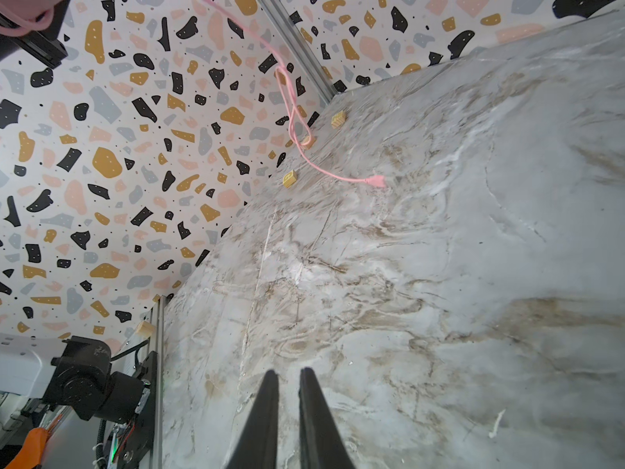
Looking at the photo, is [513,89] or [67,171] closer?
[513,89]

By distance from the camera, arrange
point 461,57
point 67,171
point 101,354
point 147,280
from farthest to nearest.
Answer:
1. point 147,280
2. point 67,171
3. point 461,57
4. point 101,354

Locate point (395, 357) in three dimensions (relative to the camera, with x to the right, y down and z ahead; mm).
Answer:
(69, 97, 231)

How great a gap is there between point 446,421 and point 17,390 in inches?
20.16

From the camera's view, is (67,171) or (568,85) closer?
(568,85)

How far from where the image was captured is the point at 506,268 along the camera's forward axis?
0.220 m

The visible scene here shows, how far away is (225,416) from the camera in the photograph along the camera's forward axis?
1.015 feet

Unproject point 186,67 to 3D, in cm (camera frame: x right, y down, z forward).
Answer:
(-30.8, -38.2, 61.1)

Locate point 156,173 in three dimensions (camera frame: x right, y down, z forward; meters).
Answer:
(-0.399, -0.146, 0.632)

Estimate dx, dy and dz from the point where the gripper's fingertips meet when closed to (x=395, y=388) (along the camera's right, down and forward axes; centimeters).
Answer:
(7.5, 6.5, 12.3)

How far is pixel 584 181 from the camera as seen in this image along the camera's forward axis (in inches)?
8.83

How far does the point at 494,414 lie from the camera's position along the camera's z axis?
176 millimetres

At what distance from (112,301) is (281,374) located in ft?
2.007

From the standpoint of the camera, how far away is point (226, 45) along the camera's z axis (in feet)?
2.091

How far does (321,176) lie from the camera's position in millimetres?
506

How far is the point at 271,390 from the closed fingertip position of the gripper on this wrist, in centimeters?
1.5

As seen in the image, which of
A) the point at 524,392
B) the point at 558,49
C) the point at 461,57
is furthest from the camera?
the point at 461,57

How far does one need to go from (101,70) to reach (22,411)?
1240 millimetres

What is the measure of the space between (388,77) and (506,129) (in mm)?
390

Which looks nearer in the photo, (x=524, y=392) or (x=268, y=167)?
(x=524, y=392)

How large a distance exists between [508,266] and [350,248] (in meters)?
0.161

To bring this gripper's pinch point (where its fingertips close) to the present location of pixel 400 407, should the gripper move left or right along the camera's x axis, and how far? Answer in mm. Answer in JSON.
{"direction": "right", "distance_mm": 76}

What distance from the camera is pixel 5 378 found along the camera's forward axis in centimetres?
31.2

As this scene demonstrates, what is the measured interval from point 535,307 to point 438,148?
0.215m

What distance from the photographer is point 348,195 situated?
1.359 ft

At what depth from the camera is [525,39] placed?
1.201ft

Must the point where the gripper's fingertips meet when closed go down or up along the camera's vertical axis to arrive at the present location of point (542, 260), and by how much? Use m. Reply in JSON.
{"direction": "up", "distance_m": 0.032}
